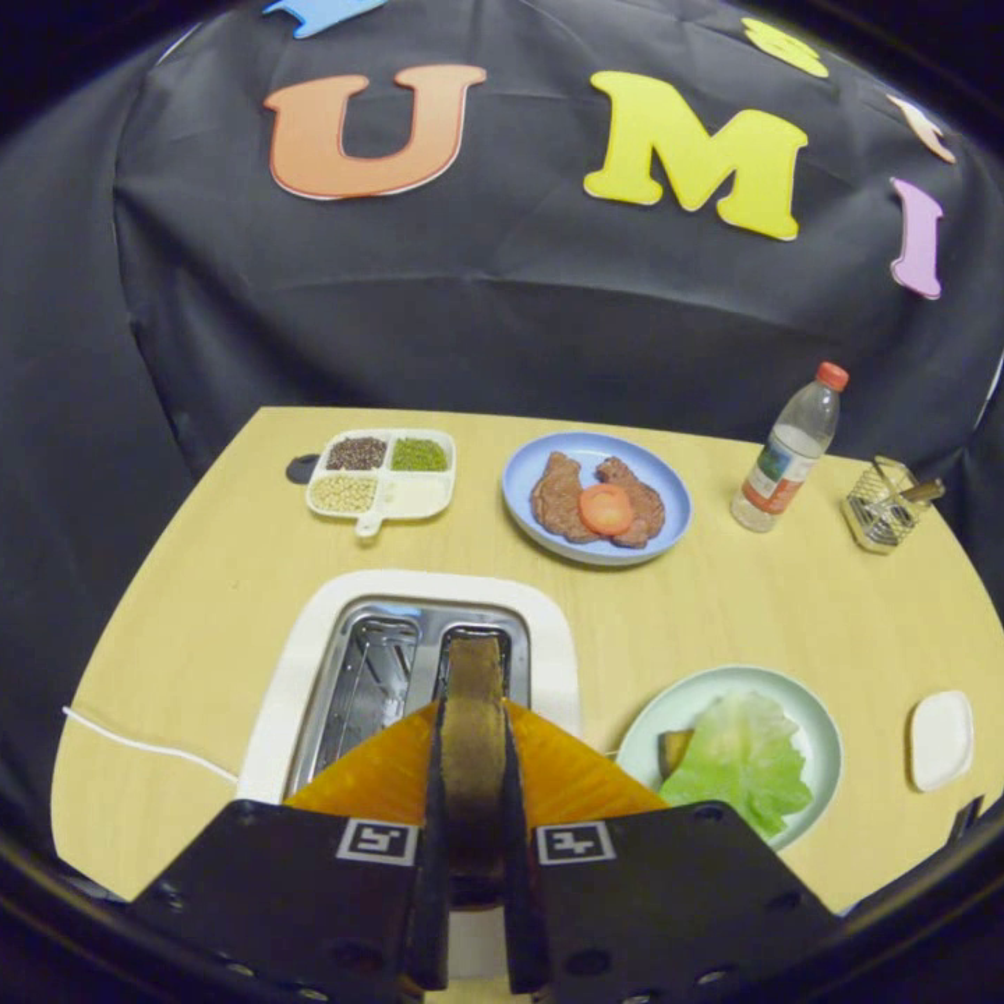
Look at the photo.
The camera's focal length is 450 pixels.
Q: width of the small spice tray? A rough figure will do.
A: 16 cm
